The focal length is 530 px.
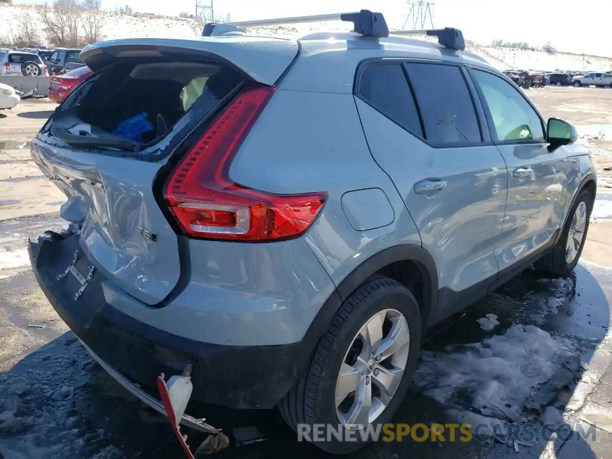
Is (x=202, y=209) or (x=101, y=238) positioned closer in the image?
(x=202, y=209)

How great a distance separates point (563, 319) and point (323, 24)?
2865 millimetres

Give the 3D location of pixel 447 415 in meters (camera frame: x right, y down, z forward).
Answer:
(0.76, 1.00, 2.87)

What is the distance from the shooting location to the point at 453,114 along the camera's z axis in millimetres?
3068

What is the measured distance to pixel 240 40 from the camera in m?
2.27

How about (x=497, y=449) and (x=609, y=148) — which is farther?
(x=609, y=148)

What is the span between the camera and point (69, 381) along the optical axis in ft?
10.0

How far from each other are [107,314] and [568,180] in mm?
3690

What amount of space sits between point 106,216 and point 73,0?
8825 centimetres

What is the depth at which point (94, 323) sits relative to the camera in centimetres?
224

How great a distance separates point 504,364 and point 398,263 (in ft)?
4.17

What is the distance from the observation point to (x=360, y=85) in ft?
8.07

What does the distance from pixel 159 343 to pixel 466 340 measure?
2.37 metres

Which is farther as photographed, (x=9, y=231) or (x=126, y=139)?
(x=9, y=231)

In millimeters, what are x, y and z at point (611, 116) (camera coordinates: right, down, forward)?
(13232, -4873, 23016)

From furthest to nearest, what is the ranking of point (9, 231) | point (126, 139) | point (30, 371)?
point (9, 231)
point (30, 371)
point (126, 139)

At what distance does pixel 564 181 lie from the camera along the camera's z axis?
423cm

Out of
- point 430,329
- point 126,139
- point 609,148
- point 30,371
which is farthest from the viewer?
point 609,148

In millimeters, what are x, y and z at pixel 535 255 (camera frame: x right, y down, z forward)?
(1756, 200, 4074)

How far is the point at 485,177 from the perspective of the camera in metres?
3.05

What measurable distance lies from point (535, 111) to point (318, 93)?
2544mm

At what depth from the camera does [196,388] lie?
2.04 metres

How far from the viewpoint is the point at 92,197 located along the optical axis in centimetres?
246
